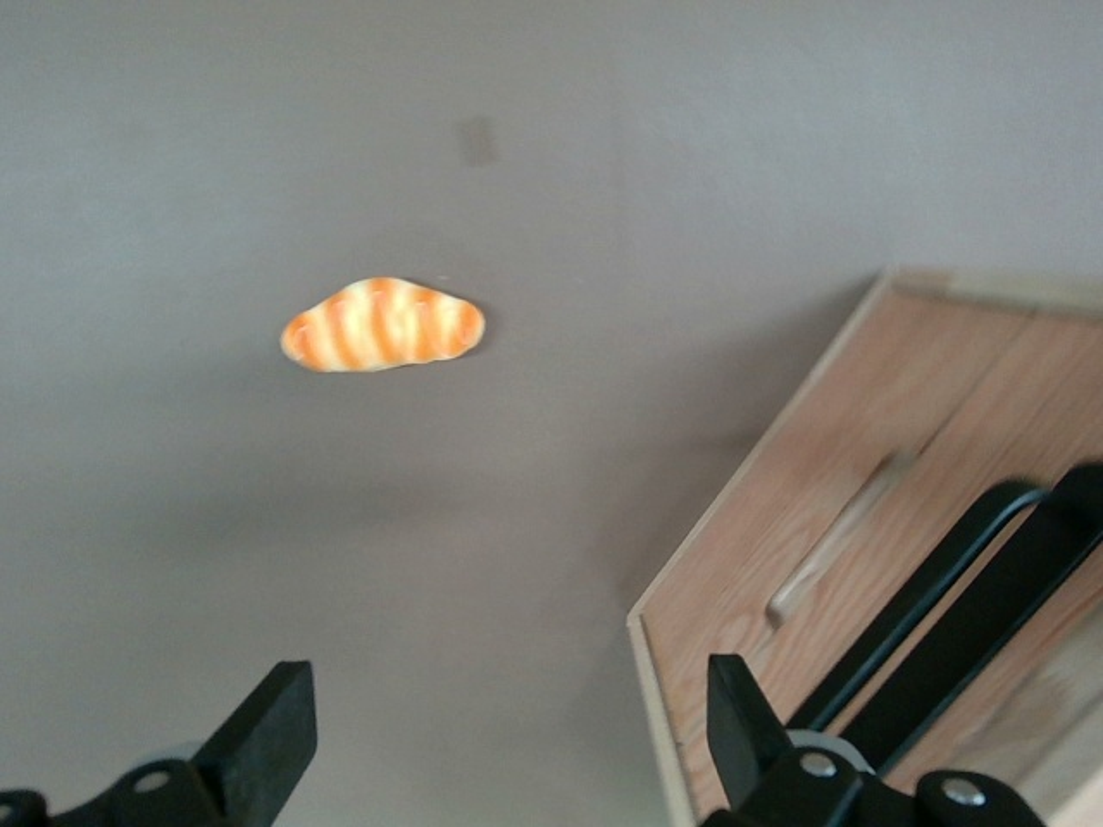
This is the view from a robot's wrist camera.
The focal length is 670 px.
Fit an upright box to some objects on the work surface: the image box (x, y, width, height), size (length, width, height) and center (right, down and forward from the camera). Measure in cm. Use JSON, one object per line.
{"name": "orange striped bread toy", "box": [281, 277, 203, 95], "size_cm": [13.4, 6.0, 3.0], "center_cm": [-11.7, -6.2, 46.3]}

